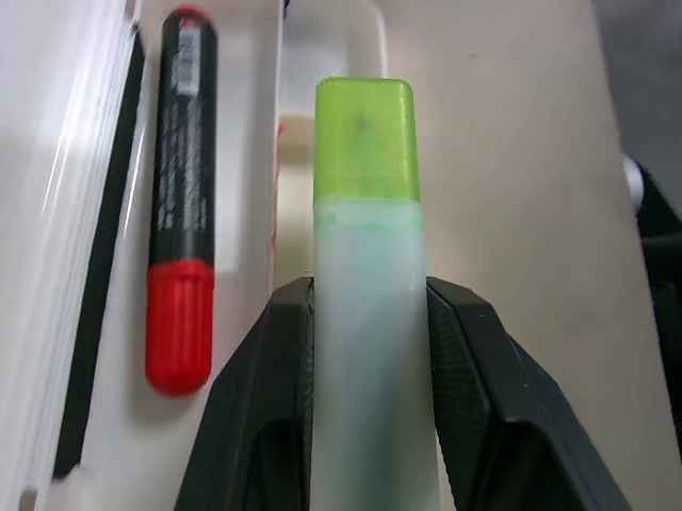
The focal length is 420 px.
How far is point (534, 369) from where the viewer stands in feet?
0.207

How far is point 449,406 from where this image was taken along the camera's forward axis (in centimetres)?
7.1

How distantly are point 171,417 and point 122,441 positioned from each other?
0.013 m

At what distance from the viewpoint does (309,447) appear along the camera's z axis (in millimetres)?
67

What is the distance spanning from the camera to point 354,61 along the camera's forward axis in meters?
0.167

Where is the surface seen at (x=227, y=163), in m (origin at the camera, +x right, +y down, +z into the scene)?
(-0.039, -0.032, 0.145)

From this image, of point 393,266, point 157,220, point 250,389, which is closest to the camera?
point 250,389

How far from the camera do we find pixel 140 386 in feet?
0.387

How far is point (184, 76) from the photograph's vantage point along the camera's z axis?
0.446 feet

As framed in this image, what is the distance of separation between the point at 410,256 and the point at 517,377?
34 millimetres

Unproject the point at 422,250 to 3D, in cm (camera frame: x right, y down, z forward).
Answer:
(1.8, -0.1, 9.1)

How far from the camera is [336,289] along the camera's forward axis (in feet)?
0.279

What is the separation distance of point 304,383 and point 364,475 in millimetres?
27

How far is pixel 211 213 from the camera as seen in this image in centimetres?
12.9

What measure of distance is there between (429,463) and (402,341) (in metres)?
0.024

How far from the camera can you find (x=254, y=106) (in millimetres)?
153

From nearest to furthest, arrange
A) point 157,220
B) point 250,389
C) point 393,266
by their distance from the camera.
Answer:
point 250,389
point 393,266
point 157,220

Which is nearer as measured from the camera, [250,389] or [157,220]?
[250,389]

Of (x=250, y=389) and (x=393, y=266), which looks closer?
(x=250, y=389)

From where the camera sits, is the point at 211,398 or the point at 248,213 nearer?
the point at 211,398

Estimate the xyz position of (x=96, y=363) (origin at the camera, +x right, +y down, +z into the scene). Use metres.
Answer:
(-0.069, 0.030, 0.117)
